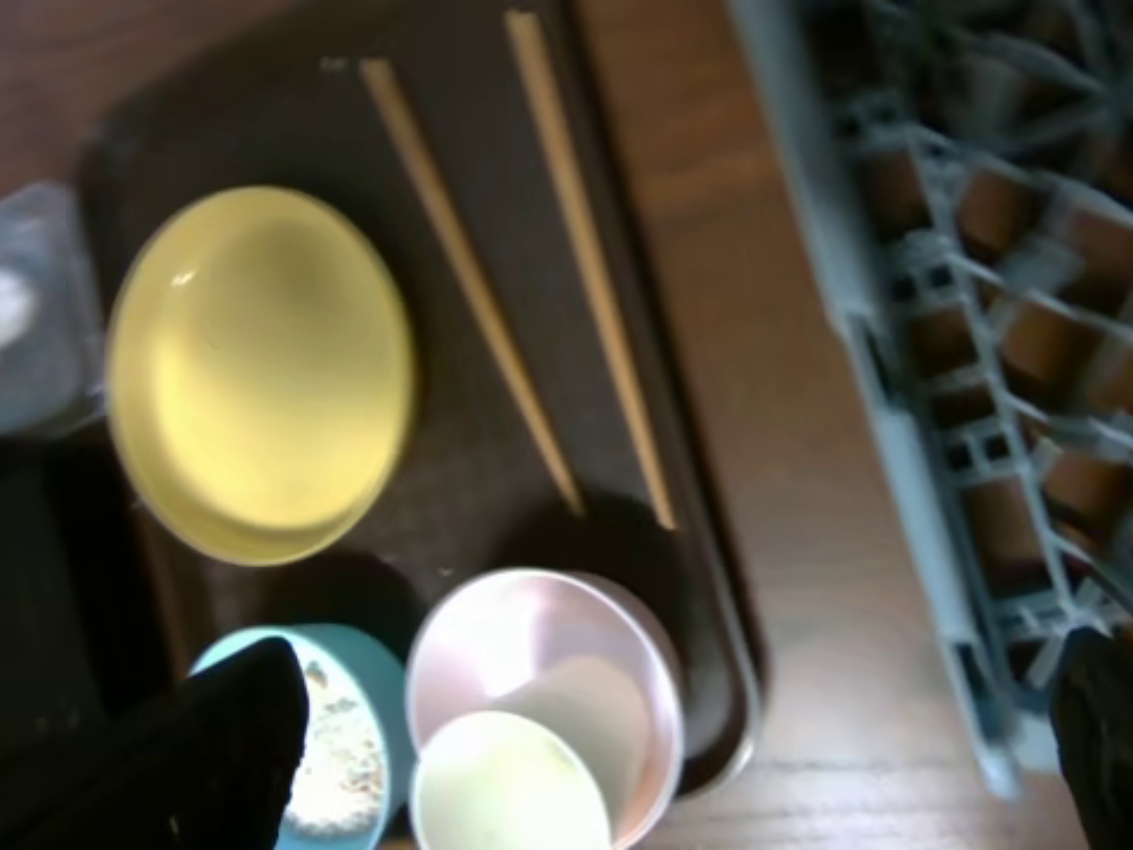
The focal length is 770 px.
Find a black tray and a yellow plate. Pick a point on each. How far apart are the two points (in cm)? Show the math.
Black tray: pixel (258, 116), depth ≈ 39.1 cm
Yellow plate: pixel (263, 367), depth ≈ 39.3 cm
Difference across the image ≈ 12.9 cm
Depth difference = 39.3 - 39.1 = 0.2 cm
Distance = √(difference across the image² + depth difference²) = √(12.9² + 0.2²) = 12.9 cm
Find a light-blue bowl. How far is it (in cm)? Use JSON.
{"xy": [352, 650], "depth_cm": 35.6}
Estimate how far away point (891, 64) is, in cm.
28.8
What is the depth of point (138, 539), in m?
0.426
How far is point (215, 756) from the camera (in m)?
0.078
